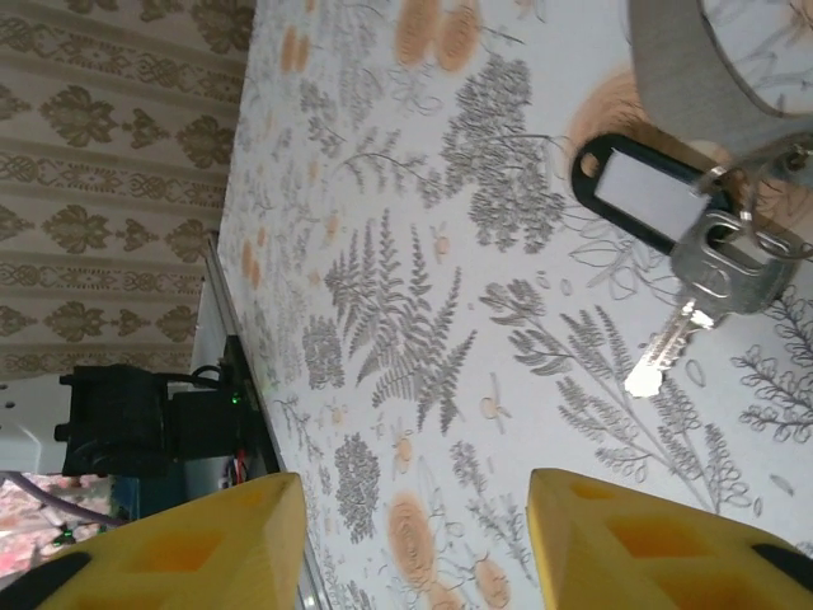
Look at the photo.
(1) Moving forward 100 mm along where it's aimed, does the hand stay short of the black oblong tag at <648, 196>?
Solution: nope
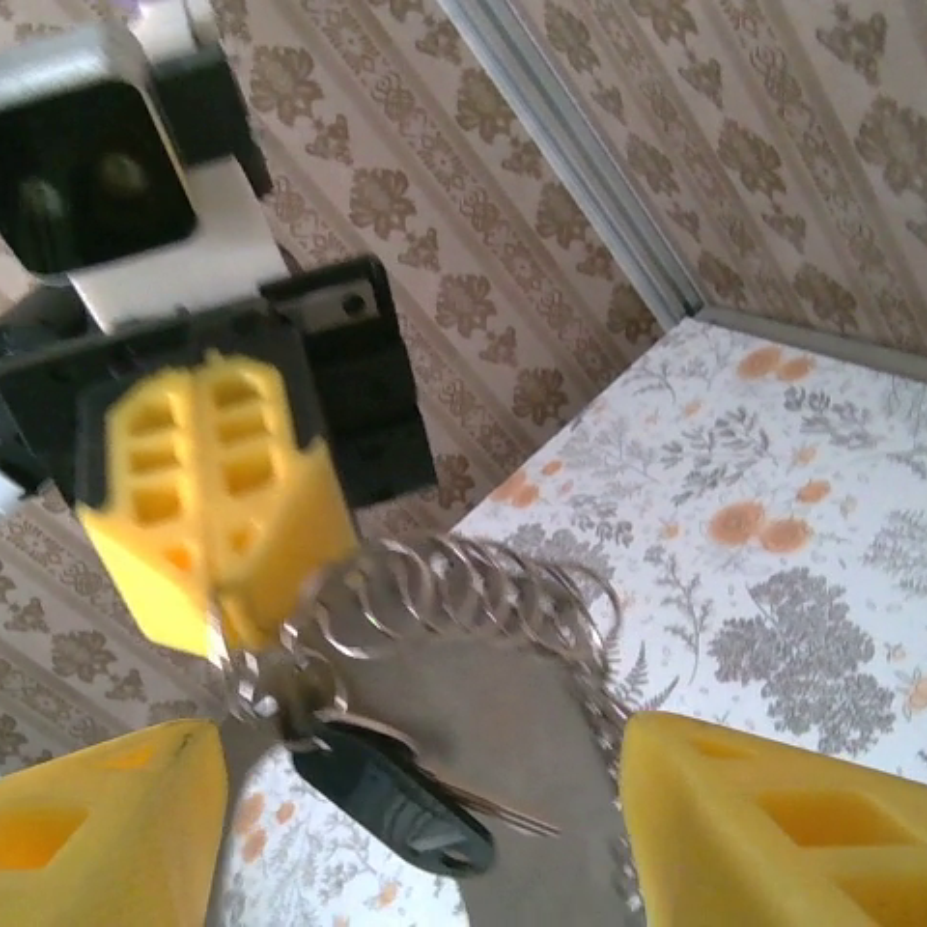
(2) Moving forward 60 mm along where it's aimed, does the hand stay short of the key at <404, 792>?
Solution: nope
